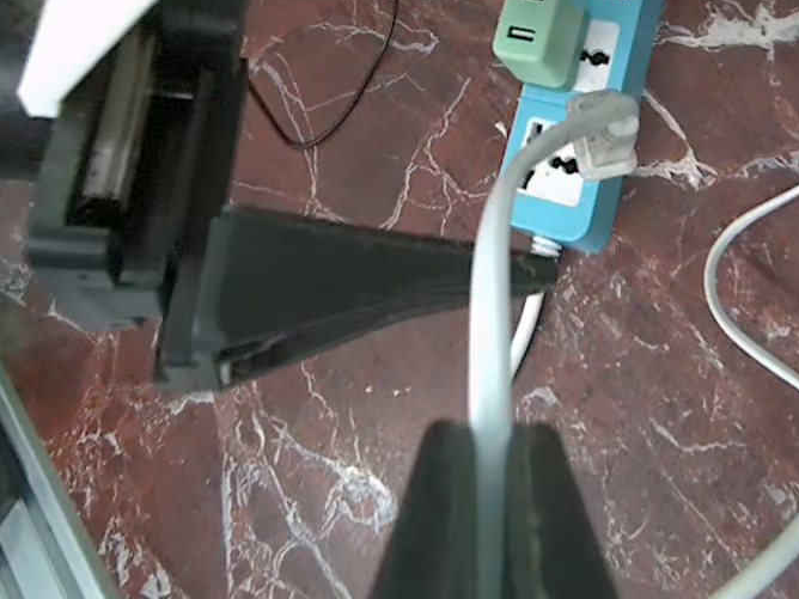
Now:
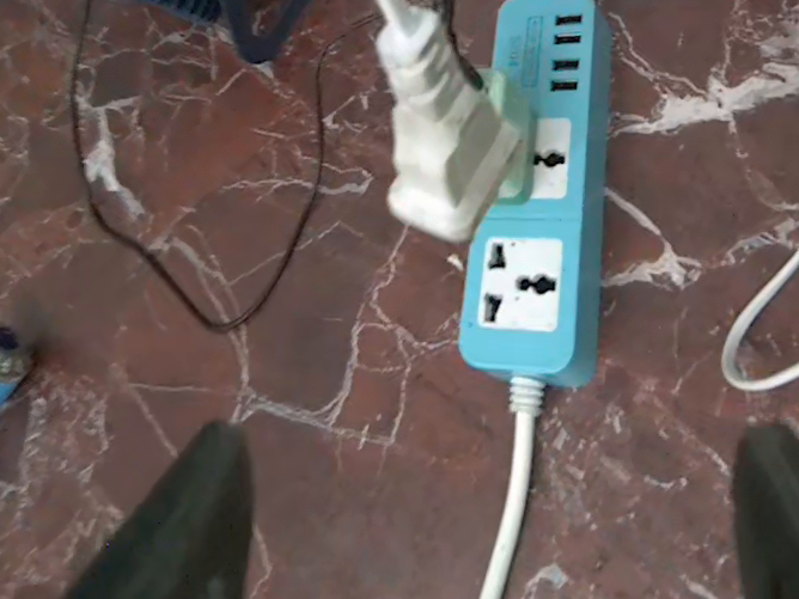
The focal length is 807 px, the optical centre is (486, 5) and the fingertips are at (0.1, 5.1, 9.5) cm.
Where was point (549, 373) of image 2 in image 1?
[566, 240]
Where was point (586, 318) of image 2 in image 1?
[606, 200]
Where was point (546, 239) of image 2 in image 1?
[580, 127]
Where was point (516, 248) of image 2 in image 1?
[553, 129]
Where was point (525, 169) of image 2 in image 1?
[572, 62]
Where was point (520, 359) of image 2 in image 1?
[543, 224]
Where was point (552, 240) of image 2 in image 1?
[585, 129]
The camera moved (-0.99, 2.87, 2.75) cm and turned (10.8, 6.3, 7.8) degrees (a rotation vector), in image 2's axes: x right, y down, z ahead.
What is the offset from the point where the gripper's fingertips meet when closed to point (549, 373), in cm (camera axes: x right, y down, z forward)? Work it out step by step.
Match in image 1: (566, 240)
Lens distortion: small, but non-square pixels can throw off triangulation
Depth ≈ 31.0 cm
Right of the camera ≈ 2.4 cm
Down from the camera ≈ 13.2 cm
Offset = (right, down, depth) - fingertips = (2.4, 13.2, 31.0) - (0.1, 5.1, 9.5) = (2.3, 8.1, 21.5) cm
If I closed now, would that point be between the fingertips? no
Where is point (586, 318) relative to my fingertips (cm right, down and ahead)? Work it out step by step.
Match in image 1: (606, 200)
Lens distortion: small, but non-square pixels can throw off triangulation
Depth ≈ 32.7 cm
Right of the camera ≈ 4.0 cm
Down from the camera ≈ 11.9 cm
Offset = (right, down, depth) - fingertips = (4.0, 11.9, 32.7) - (0.1, 5.1, 9.5) = (3.9, 6.8, 23.2) cm
If I closed now, would that point be between the fingertips? no
